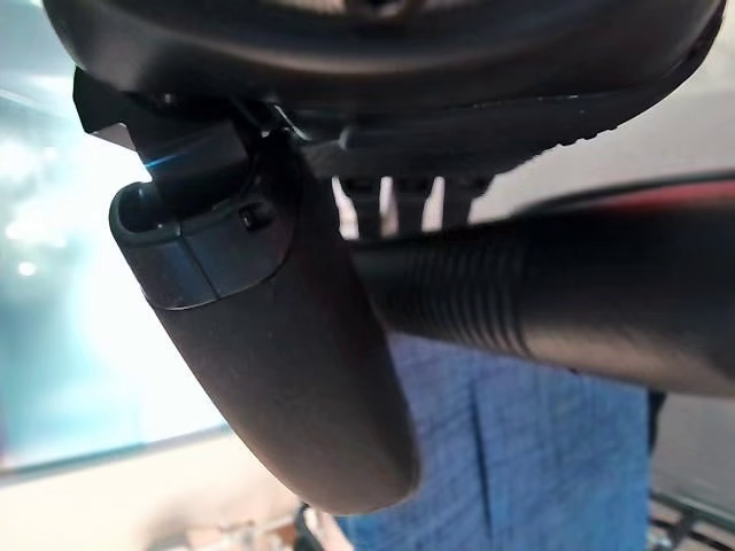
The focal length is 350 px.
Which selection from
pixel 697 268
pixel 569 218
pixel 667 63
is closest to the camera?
pixel 667 63

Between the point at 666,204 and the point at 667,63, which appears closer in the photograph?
the point at 667,63

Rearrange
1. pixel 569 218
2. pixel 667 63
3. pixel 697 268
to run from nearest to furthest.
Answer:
pixel 667 63
pixel 697 268
pixel 569 218

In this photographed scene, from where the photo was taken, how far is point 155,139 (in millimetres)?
55

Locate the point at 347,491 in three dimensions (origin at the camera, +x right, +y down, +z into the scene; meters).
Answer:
(-0.005, 0.049, 0.083)

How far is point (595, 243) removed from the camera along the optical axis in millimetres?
85

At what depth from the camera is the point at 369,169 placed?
3.19 inches

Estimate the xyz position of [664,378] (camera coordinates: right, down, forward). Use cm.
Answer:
(7.8, 2.4, 9.1)

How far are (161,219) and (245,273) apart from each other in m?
0.02

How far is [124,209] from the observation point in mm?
59

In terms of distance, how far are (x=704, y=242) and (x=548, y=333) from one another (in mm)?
38

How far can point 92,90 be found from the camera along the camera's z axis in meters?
0.05

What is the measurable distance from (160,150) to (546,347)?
3.91 inches

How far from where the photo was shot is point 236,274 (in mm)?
61

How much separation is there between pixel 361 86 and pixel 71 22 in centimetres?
3.8

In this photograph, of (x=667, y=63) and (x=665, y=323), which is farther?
(x=665, y=323)

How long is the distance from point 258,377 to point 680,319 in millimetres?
94

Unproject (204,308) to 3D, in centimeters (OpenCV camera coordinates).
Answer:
(-2.9, 0.4, 6.3)

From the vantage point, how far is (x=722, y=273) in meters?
0.07

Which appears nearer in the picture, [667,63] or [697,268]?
[667,63]

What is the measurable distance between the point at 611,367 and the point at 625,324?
0.02 m

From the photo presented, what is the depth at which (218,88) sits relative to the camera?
1.99 inches

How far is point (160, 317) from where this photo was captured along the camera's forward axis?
0.217ft
